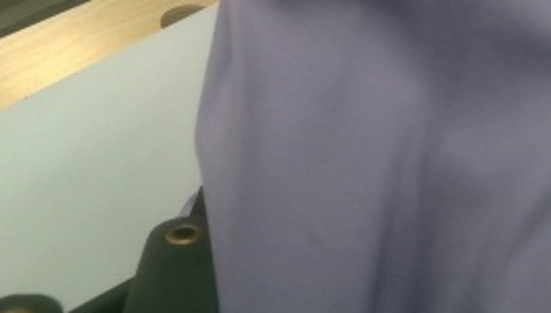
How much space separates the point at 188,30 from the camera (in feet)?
1.16

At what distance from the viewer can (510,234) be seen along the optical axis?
0.206 feet

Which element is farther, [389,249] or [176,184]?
[176,184]

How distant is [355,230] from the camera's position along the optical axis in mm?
66

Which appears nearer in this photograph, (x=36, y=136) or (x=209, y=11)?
(x=36, y=136)

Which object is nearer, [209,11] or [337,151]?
[337,151]

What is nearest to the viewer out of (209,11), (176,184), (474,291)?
(474,291)

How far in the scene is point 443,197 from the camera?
66mm

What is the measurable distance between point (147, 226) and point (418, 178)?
7.93 inches

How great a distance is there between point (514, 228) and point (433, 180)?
0.50 inches

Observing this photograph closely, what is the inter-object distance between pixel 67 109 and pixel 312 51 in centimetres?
26.2

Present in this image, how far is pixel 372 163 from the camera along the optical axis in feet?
0.22

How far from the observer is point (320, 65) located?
7.1cm

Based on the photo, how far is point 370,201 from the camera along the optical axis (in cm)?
6.7

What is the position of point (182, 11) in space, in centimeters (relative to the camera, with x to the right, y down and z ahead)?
(-8.4, -13.2, 40.7)

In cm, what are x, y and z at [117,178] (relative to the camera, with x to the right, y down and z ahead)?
(-9.0, 1.2, 26.2)

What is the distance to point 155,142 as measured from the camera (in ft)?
0.92

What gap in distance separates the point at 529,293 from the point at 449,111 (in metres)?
0.03

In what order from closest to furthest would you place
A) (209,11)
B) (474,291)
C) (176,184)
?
(474,291), (176,184), (209,11)

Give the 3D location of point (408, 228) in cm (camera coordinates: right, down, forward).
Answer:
(2.0, 1.1, 6.7)

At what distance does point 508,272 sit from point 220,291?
4.1cm

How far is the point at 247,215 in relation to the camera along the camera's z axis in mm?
70
